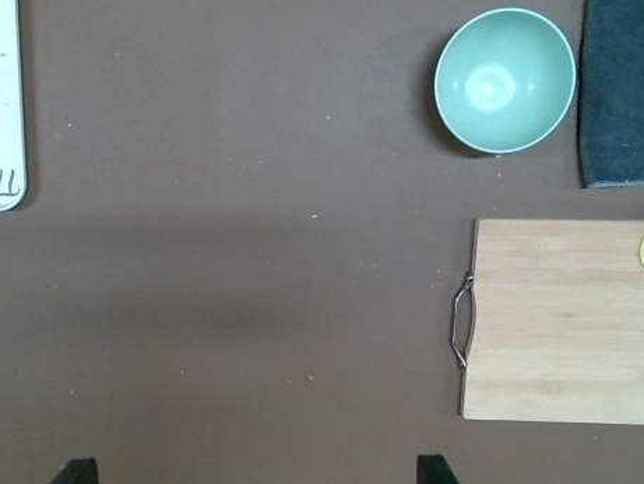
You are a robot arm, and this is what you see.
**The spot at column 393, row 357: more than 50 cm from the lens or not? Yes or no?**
Yes.

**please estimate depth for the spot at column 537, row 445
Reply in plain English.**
The range from the camera to the spot at column 537, row 445 is 65.2 cm.

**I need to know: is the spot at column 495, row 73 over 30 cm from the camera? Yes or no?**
Yes.

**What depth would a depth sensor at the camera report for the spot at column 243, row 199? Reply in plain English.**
The spot at column 243, row 199 appears at a camera distance of 60.9 cm.

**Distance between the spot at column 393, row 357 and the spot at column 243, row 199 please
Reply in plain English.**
The straight-line distance between the spot at column 393, row 357 and the spot at column 243, row 199 is 25.4 cm.

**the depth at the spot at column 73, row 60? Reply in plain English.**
The spot at column 73, row 60 sits 58.6 cm from the camera.

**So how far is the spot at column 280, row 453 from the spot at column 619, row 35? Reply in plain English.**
The straight-line distance between the spot at column 280, row 453 and the spot at column 619, row 35 is 59.8 cm.

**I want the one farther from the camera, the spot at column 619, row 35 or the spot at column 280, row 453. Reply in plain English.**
For the spot at column 619, row 35 versus the spot at column 280, row 453, the deeper object is the spot at column 280, row 453.

